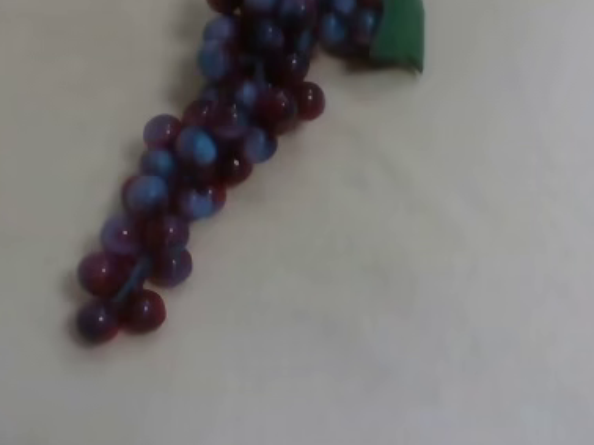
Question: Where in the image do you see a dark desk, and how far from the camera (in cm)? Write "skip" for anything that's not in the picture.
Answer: skip

Question: Give a pixel on any grapes, and its distance along the optical axis in cm. Write "skip" for anything that's not in the picture.
Answer: <242, 107>, 42.5 centimeters

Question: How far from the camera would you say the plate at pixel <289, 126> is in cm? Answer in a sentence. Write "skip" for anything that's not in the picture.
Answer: skip

Question: Tell me how far into the scene pixel <516, 66> sits, measured from the camera. Give it in cm. Tell me briefly.
Answer: 49.8 centimeters or so.

